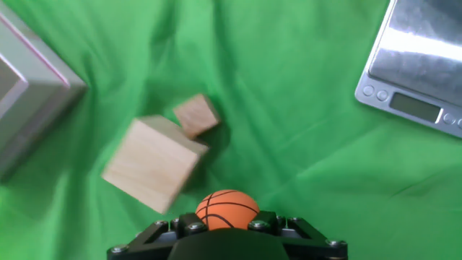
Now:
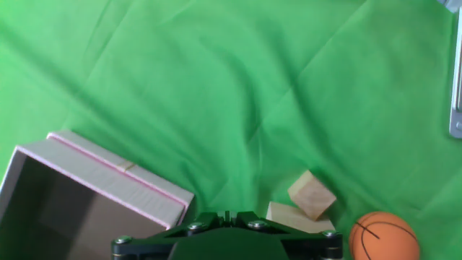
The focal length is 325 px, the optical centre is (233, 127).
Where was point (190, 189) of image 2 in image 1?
[84, 79]
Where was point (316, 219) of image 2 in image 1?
[193, 138]
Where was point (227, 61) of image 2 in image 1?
out of view
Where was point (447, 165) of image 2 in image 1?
[344, 132]
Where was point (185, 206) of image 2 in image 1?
[65, 84]
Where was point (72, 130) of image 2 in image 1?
out of view
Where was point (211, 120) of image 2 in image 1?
[126, 15]
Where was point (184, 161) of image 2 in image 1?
[87, 48]
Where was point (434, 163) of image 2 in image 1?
[332, 125]
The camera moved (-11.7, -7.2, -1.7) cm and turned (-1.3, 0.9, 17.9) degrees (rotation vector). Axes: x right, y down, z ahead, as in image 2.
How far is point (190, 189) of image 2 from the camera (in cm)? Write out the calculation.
Match in image 1: (84, 79)
Lens distortion: small
With the camera's turn undone = (84, 79) rotated by (1.3, -0.9, -17.9) degrees = (69, 121)
Shift in x = 69 - 190 = -121 px
Pixels from centre = 69 - 233 = -164 px
Depth = (focal length * move right - pixels from centre * move ahead) / shift = (325 * (-11.7) - (-164) * (-1.7)) / (-121) = (-3802.5 - 278.8) / (-121) = -4081.3 / (-121) = 33.7 cm
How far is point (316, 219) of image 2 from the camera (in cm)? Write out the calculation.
Match in image 1: (193, 138)
Lens distortion: small
With the camera's turn undone = (193, 138) rotated by (1.3, -0.9, -17.9) degrees = (192, 143)
Shift in x = 192 - 316 = -124 px
Pixels from centre = 192 - 233 = -41 px
Depth = (focal length * move right - pixels from centre * move ahead) / shift = (325 * (-11.7) - (-41) * (-1.7)) / (-124) = (-3802.5 - 69.7) / (-124) = -3872.2 / (-124) = 31.2 cm
